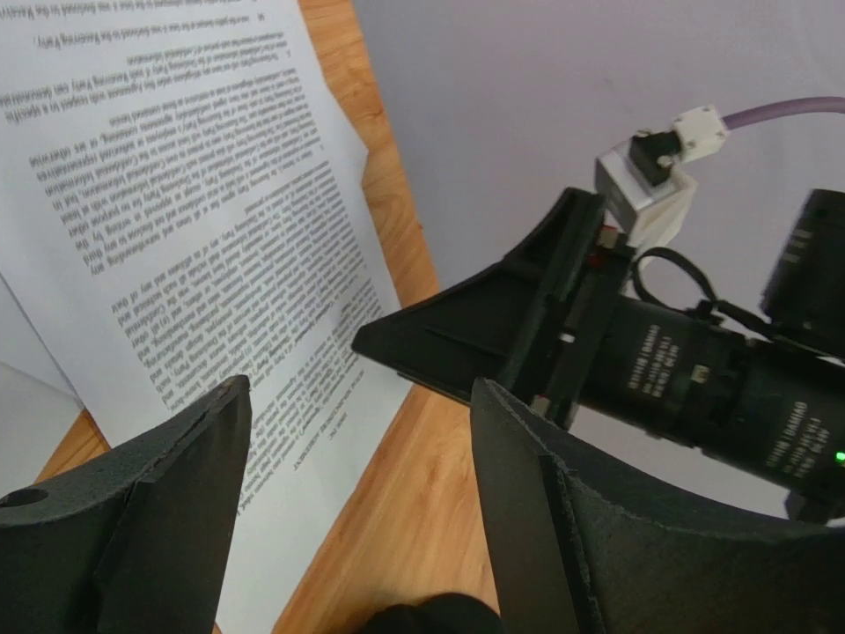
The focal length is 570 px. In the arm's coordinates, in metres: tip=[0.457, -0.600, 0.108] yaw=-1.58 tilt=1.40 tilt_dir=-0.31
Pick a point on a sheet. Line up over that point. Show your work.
Sheet: pixel (129, 133)
Spot straight below the gripper: (159, 420)
Error right in the picture ≈ -0.032 m
Error up in the picture ≈ 0.091 m
Picture right, in the arm's axes = (cos(yaw), sin(yaw)) = (cos(-1.58), sin(-1.58)) = (-0.009, -1.000)
Picture up, in the arm's axes = (-sin(yaw), cos(yaw)) = (1.000, -0.009)
Move = error right · picture right + error up · picture up = -0.032 · (-0.009, -1.000) + 0.091 · (1.000, -0.009) = (0.091, 0.031) m
New position = tip + move = (0.457, -0.600) + (0.091, 0.031) = (0.548, -0.569) m
Distance to move = √(0.091² + 0.031²) = 0.096 m
Lined up already (within 0.02 m)? 0.096 ≥ 0.02, so no
